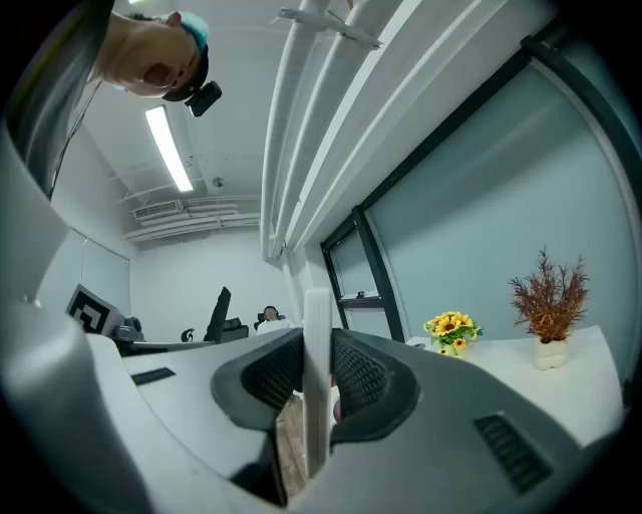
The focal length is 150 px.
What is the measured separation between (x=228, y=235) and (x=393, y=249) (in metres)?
3.01

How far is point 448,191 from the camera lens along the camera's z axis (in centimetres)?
66.4

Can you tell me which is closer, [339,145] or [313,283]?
[339,145]

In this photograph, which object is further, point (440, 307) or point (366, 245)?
point (366, 245)

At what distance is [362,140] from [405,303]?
1.23 meters

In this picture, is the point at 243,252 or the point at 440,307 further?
the point at 243,252

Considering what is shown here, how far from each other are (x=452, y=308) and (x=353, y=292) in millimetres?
1133

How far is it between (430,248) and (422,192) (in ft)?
1.20

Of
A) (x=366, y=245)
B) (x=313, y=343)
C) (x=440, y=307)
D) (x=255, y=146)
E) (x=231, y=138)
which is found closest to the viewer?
(x=313, y=343)

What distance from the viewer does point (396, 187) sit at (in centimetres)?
99.2

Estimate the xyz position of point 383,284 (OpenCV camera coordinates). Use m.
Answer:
(0.521, 0.240, 1.190)

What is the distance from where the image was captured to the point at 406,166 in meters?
0.82

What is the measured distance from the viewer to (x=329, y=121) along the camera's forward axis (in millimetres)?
667

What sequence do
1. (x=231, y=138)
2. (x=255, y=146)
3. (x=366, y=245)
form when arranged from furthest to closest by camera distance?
(x=255, y=146)
(x=231, y=138)
(x=366, y=245)

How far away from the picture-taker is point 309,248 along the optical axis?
83.35 inches

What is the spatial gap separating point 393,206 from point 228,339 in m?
2.63

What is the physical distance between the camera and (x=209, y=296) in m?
2.37

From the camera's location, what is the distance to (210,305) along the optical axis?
2.33 m

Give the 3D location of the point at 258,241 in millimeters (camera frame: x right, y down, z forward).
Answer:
(-1289, -295, 2982)

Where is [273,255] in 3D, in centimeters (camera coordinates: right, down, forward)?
(-88.7, -0.4, 275.6)

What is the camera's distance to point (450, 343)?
1.171ft

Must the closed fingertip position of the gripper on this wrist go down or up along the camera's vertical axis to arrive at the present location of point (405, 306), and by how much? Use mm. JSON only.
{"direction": "down", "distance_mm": 365}

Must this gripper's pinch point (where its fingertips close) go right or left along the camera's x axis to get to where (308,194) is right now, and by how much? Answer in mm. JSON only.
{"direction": "left", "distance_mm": 108}

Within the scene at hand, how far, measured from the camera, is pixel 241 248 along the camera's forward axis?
2.83 metres

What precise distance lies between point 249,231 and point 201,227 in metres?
0.95

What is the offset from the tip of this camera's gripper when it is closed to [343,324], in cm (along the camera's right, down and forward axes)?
(31.9, 89.5, 185.2)

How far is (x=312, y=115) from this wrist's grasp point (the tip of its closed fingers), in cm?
93.8
